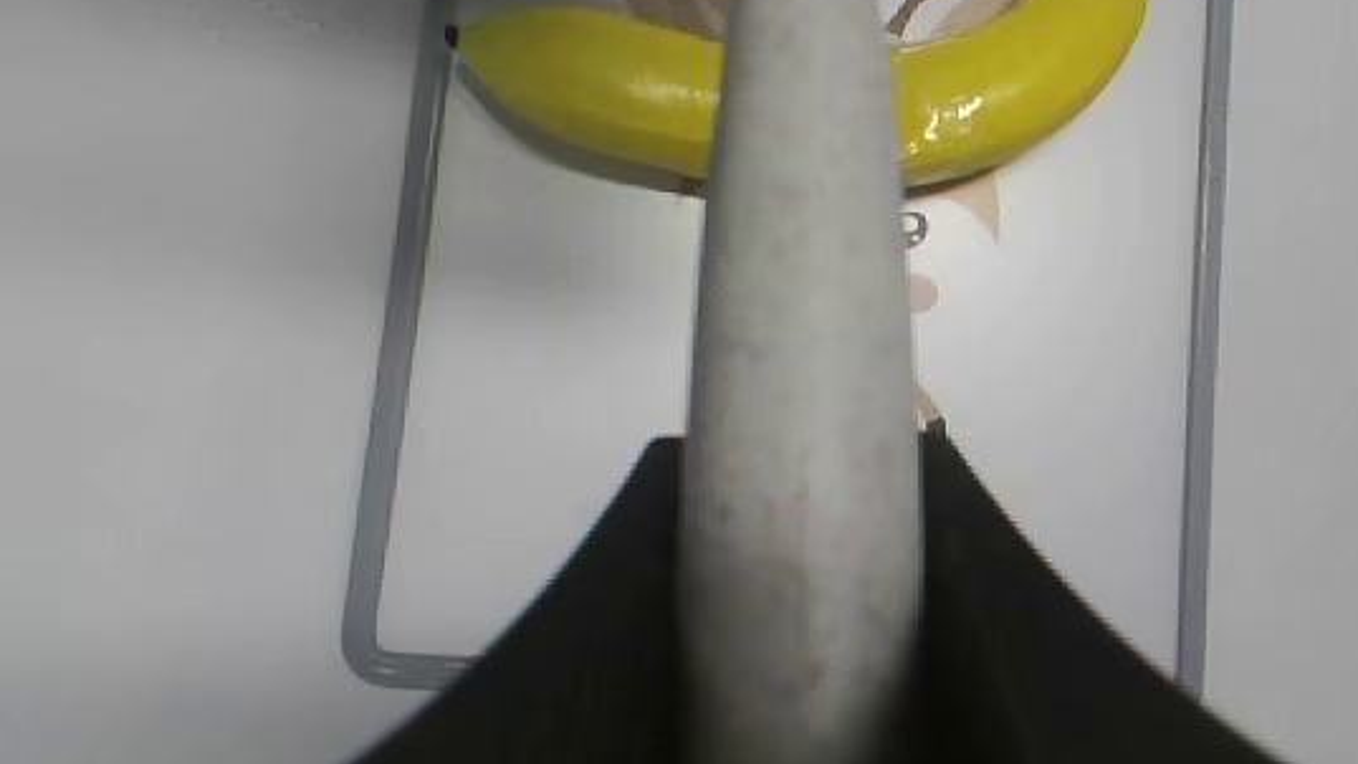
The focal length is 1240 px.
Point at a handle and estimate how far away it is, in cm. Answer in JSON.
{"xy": [805, 226], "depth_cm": 10.1}
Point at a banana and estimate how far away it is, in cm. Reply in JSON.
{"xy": [1012, 87], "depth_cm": 31.6}
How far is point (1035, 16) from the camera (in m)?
0.322
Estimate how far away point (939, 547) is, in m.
0.095
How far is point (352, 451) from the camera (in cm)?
31.6
